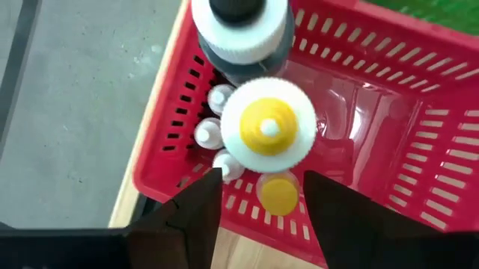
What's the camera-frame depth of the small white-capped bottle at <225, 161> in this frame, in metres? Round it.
0.13 m.

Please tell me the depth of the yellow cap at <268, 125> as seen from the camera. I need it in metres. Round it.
0.06 m.

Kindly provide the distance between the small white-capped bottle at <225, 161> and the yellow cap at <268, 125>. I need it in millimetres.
72 mm.

